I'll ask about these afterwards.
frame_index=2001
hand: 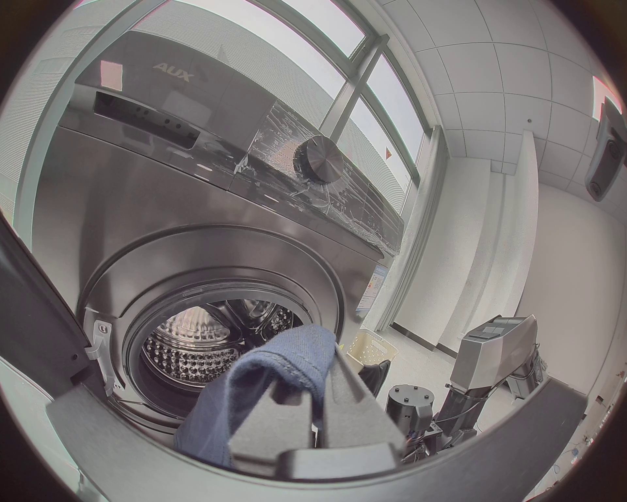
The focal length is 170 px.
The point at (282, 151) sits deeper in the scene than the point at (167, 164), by 53 millimeters.
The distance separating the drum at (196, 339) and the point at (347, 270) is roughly 511 millimeters.
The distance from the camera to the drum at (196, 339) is 430 millimeters.
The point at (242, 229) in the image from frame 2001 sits 169 millimeters from the camera.
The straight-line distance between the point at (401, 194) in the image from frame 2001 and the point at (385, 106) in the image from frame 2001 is 998 millimeters.
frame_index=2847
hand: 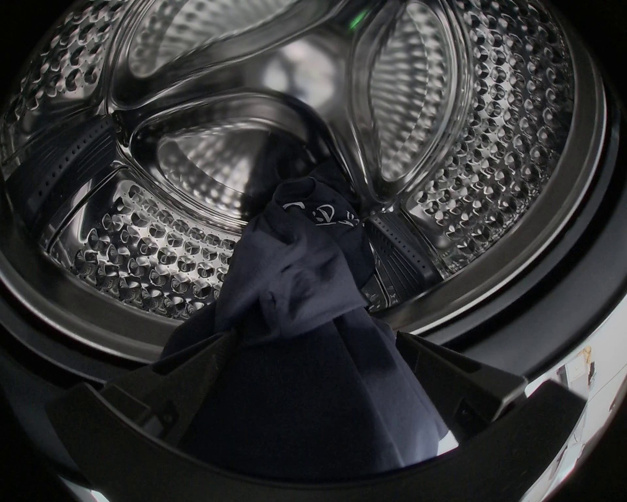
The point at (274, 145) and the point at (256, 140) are 25 millimeters apart.
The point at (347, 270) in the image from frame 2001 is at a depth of 287 millimeters.
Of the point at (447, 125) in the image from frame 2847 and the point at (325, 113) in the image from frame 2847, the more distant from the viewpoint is the point at (447, 125) in the image from frame 2847.
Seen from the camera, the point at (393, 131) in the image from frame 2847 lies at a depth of 202 millimeters.
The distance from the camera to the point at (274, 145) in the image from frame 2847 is 192 millimeters.
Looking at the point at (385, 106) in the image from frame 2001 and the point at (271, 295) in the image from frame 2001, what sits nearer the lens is the point at (271, 295) in the image from frame 2001.
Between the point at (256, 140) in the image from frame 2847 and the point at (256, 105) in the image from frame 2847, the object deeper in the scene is the point at (256, 140) in the image from frame 2847.
